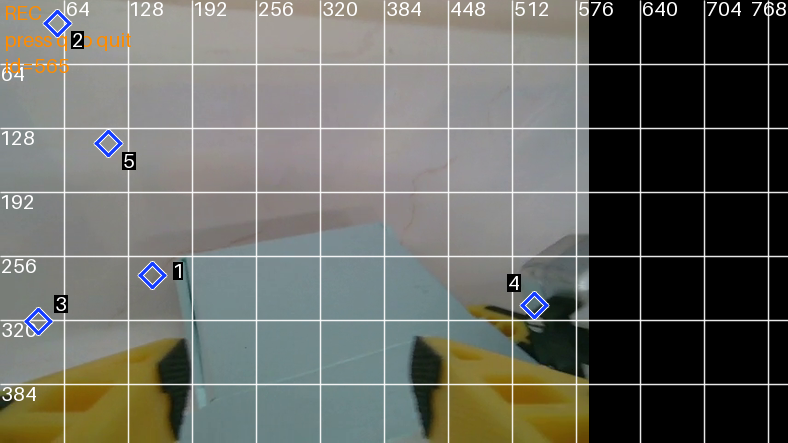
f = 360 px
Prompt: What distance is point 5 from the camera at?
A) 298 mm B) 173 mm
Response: A

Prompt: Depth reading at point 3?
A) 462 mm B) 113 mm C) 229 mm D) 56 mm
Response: C

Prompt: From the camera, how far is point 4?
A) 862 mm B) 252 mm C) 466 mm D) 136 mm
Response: D

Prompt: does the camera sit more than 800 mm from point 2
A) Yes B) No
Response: B

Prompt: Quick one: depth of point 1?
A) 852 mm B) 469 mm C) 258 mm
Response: C

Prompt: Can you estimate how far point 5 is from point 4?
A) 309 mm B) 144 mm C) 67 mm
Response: A

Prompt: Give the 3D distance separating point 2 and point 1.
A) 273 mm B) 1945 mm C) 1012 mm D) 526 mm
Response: A

